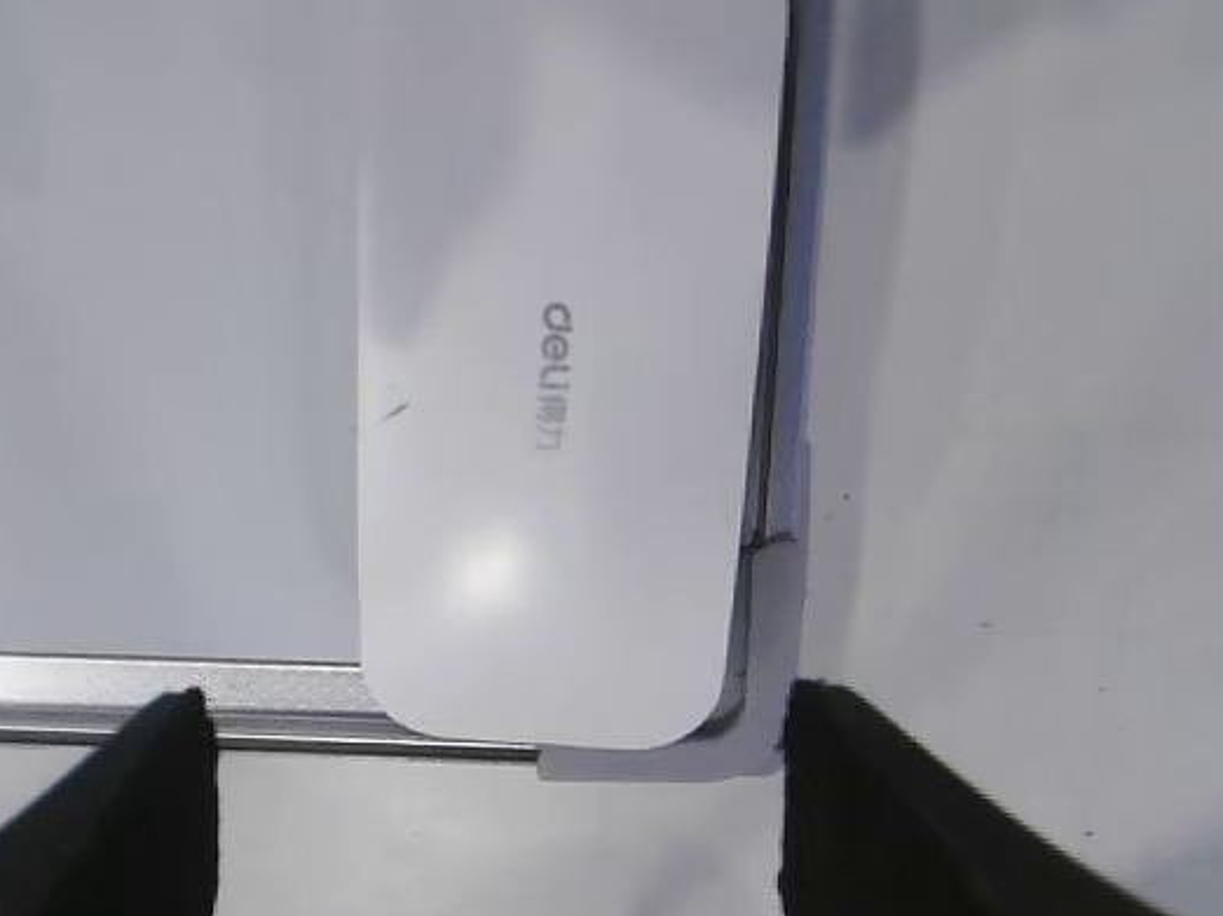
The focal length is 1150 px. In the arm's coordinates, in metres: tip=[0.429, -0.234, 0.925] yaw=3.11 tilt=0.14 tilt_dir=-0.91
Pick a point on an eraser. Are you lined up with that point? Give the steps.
Eraser: pixel (558, 399)
Spot straight below the gripper: (523, 547)
Error right in the image ~ 0.005 m
Error up in the image ~ 0.024 m
Image right, in the arm's axes = (cos(yaw), sin(yaw)) = (cos(3.11), sin(3.11)) = (-1.000, 0.032)
Image up, in the arm's axes = (-sin(yaw), cos(yaw)) = (-0.032, -1.000)
Move = error right * image right + error up * image up = 0.005 * (-1.000, 0.032) + 0.024 * (-0.032, -1.000) = (-0.006, -0.024) m
New position = tip + move = (0.429, -0.234) + (-0.006, -0.024) = (0.423, -0.258) m
Distance to move = sqrt((-0.006)**2 + (-0.024)**2) = 0.025 m
Lined up (within 0.02 m)? 0.025 >= 0.02, so no
